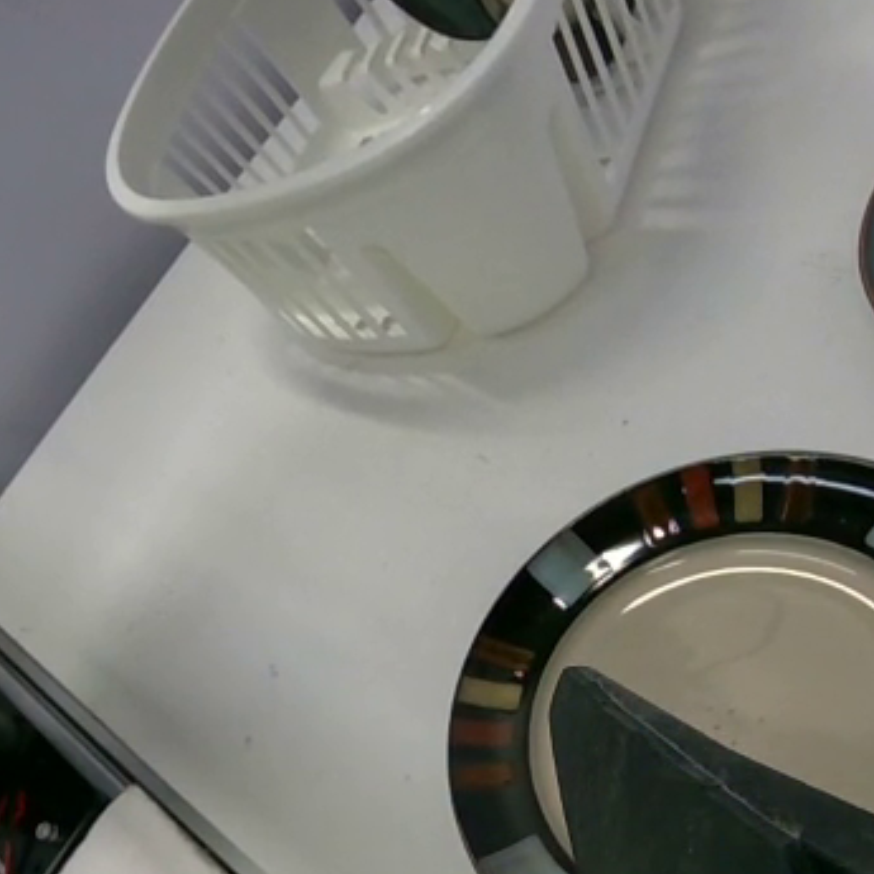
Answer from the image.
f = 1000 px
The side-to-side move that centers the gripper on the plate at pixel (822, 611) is 20.0 cm right.
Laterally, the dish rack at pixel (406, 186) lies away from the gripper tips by 5.3 cm right.
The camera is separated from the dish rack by 46.6 cm.
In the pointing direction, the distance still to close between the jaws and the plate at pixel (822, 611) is 14.4 cm.
